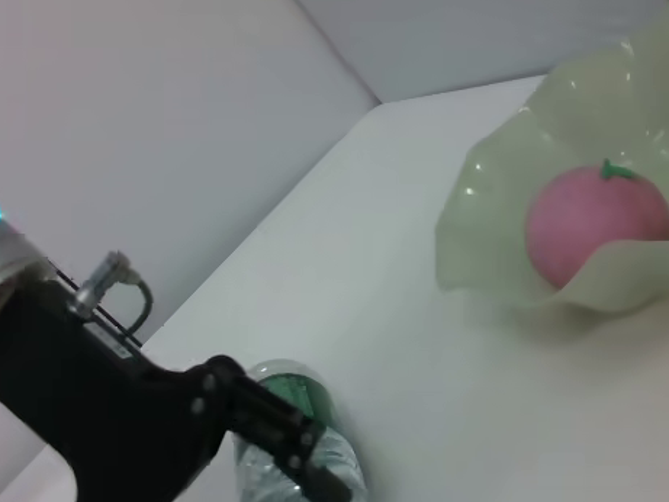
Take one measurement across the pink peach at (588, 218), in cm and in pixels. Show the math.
True size ≈ 6.3 cm
Edges: (527, 246), (655, 188)
Apparent size = √((655 - 527)² + (246 - 188)²) = 141 px
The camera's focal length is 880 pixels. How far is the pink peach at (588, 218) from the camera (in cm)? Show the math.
Depth = focal length × true size / apparent size = 880 × 6.3 / 141 = 39.3 cm
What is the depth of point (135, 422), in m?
0.314
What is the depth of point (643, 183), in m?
0.407
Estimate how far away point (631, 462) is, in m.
0.344
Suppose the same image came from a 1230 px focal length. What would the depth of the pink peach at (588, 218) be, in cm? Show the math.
Depth = focal length × true size / apparent size = 1230 × 6.3 / 141 = 55.0 cm
